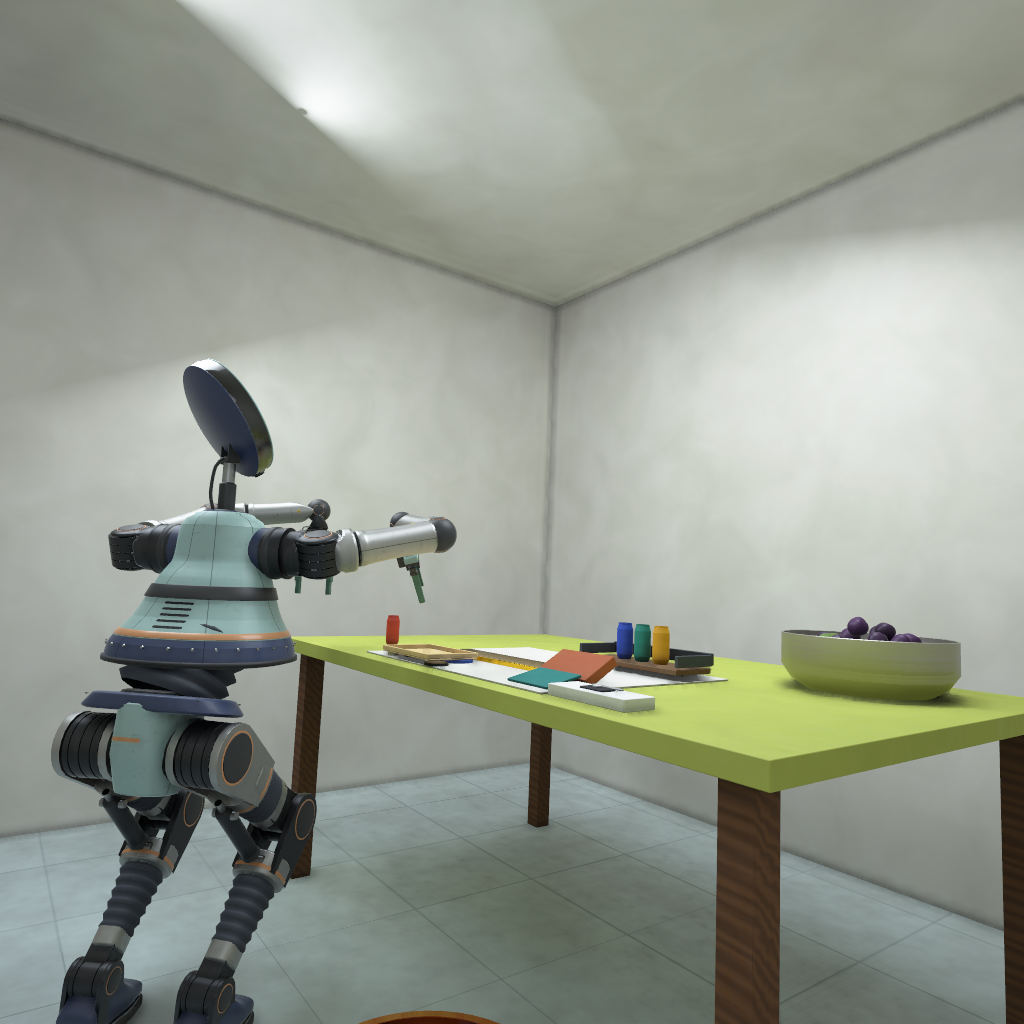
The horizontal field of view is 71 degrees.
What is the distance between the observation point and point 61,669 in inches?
100.62

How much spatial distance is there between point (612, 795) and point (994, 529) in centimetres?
191.5

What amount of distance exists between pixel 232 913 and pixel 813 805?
1981 millimetres

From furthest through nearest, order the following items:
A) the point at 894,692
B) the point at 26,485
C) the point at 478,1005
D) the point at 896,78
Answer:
the point at 26,485, the point at 896,78, the point at 478,1005, the point at 894,692

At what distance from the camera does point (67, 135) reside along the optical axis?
262.4cm

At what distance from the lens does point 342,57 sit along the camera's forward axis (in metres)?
2.169

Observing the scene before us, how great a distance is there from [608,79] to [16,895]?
296.3 cm

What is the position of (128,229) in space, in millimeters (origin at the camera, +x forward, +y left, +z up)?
(2763, 1483, 1093)

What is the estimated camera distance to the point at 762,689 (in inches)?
60.76

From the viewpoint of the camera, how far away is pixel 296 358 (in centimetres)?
313.0

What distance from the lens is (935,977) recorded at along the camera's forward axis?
178.8cm

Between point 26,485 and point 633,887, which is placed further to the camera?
point 26,485

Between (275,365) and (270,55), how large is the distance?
47.66 inches

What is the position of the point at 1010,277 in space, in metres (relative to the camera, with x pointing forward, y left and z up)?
(2.199, -1.534, 0.722)

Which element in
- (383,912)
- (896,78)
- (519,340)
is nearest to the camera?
(383,912)

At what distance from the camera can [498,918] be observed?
200.1cm

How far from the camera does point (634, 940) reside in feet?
6.264

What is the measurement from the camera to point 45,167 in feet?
8.568

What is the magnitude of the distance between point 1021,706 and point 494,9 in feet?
7.032

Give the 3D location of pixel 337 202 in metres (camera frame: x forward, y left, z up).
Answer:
(3.013, 0.736, 1.305)

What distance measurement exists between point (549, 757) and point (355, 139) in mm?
2428

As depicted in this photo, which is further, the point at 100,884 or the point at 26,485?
the point at 26,485
